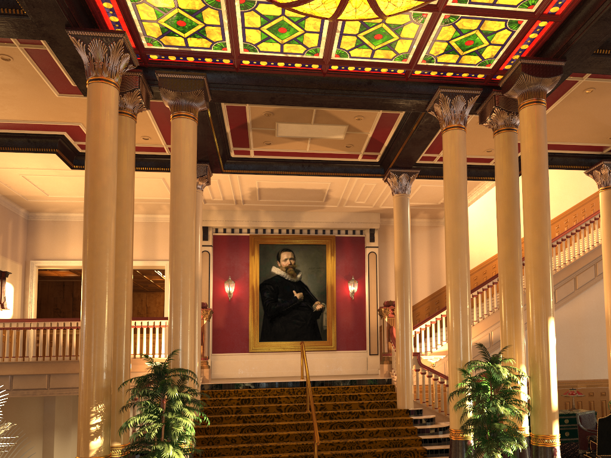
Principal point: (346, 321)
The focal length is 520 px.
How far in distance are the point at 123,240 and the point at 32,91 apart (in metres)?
3.29

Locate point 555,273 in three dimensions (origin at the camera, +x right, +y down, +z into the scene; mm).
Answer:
(5065, -1167, 12620)

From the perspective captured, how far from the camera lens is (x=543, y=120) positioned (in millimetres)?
7006

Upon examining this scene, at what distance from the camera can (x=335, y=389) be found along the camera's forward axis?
1115 centimetres

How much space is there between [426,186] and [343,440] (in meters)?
7.04

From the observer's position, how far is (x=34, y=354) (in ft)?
35.6

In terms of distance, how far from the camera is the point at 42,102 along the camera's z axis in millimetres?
8351

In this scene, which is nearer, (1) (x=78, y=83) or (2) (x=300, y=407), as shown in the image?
(1) (x=78, y=83)

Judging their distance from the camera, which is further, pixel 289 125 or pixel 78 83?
pixel 289 125

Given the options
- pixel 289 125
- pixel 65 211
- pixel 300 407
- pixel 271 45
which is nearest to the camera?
pixel 271 45

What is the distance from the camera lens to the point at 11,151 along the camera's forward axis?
9.48 m

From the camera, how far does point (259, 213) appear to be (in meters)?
14.9

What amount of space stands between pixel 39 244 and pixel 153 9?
10654 mm

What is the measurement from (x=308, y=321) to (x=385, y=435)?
6.20 meters

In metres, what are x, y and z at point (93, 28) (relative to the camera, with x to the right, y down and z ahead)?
(-3.19, -3.64, 6.45)

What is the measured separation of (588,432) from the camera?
9059mm

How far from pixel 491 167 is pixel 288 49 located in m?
6.05

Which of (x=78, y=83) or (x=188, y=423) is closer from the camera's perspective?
(x=188, y=423)

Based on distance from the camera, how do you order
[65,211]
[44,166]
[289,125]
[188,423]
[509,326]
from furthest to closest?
1. [65,211]
2. [44,166]
3. [289,125]
4. [509,326]
5. [188,423]

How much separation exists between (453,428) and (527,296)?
2.12 m

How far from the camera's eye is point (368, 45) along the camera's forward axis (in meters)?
7.01

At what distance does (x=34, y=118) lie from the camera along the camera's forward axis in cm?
886

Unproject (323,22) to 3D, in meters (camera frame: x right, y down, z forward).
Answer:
(-0.34, -3.75, 6.52)
